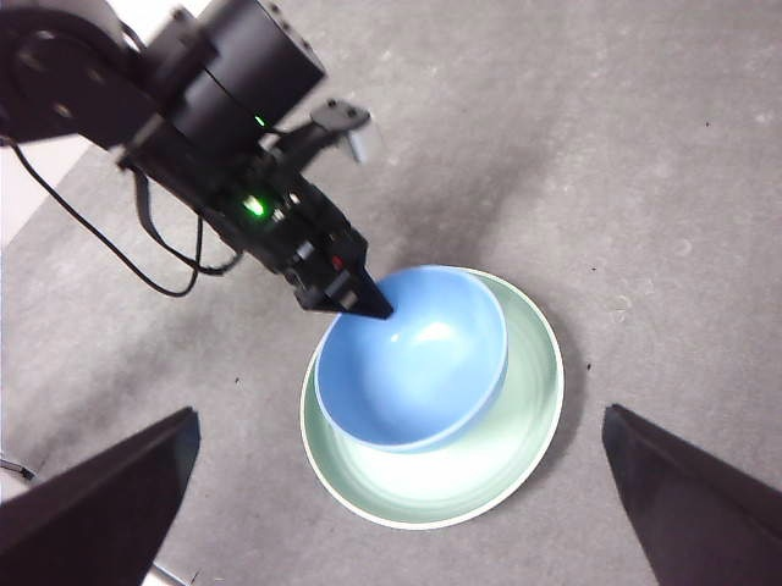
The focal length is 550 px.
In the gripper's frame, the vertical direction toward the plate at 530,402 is down.
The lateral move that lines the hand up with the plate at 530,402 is 0.092 m to the right.
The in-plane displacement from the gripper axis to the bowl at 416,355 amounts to 0.011 m to the right and 0.124 m down.
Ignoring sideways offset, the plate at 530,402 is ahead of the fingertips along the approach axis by 0.234 m.
